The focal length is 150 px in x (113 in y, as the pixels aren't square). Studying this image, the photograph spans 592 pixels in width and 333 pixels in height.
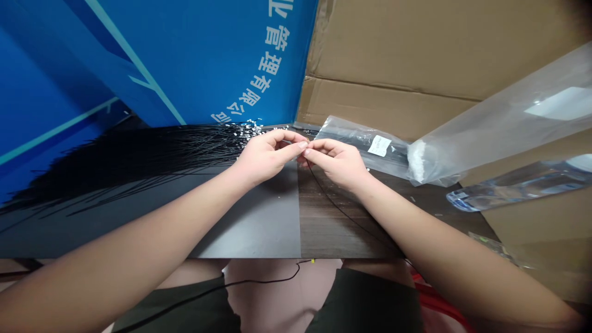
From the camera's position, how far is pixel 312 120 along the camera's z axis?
17.70 inches

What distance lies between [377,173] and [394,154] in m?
0.129

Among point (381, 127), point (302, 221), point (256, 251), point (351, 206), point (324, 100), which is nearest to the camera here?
point (256, 251)

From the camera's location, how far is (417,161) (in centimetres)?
36.3

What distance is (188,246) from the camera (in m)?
0.186

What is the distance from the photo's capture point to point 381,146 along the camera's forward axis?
41.8 cm

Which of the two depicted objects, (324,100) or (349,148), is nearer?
(349,148)

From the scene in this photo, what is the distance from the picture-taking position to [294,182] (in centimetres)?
32.0

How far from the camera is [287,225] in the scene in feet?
0.816

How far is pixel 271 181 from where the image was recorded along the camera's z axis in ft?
1.039

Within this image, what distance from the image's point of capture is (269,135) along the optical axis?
0.704 ft

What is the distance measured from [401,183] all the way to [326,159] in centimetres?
25.6

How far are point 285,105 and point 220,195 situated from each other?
37.8cm

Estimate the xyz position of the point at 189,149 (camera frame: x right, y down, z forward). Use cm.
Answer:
(-23.0, -5.5, 33.5)

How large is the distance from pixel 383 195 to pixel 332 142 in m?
0.131

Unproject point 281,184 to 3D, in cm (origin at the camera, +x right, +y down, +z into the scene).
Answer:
(-1.9, 4.7, 31.3)

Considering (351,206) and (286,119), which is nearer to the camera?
(351,206)

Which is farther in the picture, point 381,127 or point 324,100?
point 381,127

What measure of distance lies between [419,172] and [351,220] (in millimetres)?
236

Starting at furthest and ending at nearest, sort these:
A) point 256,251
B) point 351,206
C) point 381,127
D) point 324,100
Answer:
1. point 381,127
2. point 324,100
3. point 351,206
4. point 256,251

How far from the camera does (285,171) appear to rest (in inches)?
13.35

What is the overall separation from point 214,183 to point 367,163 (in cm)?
36.2

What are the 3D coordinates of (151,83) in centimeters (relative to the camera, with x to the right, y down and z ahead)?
(-26.4, -21.1, 28.0)
